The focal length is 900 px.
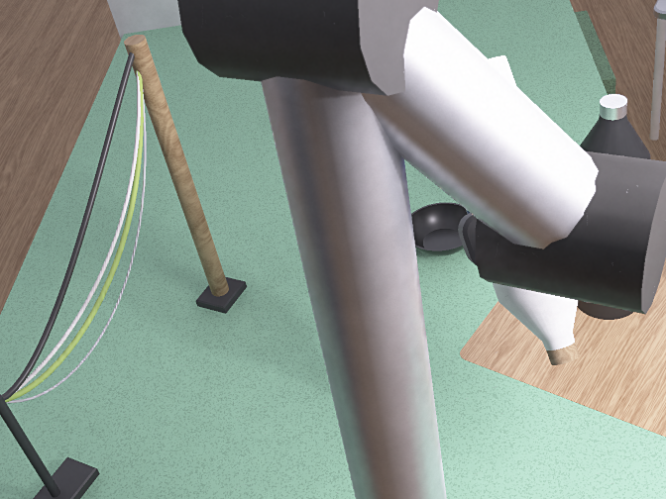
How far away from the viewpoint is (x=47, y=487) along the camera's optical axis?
109.7cm

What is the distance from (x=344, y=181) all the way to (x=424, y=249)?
0.820 metres

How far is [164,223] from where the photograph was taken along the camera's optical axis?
1.539 metres

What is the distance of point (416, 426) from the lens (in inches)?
25.62

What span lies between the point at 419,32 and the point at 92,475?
84.6 centimetres

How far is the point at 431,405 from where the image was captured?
0.665 m

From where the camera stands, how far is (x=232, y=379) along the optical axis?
1232 mm

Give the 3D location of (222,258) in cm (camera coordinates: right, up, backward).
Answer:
(-17.7, -1.5, -143.8)

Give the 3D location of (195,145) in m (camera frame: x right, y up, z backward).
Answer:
(-0.263, 0.201, -1.717)

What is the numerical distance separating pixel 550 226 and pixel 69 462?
2.673 ft

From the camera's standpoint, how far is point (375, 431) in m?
0.644

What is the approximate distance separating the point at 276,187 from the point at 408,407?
96.5 cm

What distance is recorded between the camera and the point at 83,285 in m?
1.446

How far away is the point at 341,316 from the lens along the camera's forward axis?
1.899ft

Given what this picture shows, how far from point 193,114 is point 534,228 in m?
1.346

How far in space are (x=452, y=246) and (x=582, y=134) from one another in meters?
0.351

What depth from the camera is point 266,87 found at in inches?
19.45

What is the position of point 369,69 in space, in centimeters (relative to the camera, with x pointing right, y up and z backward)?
(1.8, 8.8, -43.8)
